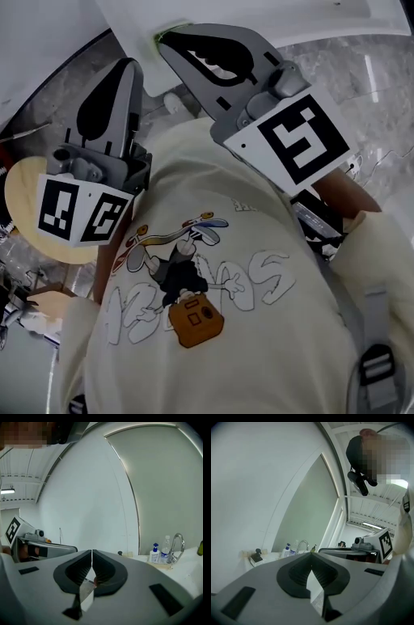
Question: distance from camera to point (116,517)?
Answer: 51.1 centimetres

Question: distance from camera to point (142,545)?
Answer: 47.2 centimetres

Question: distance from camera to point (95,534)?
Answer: 63.1 centimetres

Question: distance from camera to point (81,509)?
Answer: 67.7 centimetres

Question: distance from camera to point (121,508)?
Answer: 48.4 centimetres

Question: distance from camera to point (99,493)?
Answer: 55.0 centimetres

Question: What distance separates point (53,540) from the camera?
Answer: 130.3 centimetres

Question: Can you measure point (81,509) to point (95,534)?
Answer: 33.0 centimetres

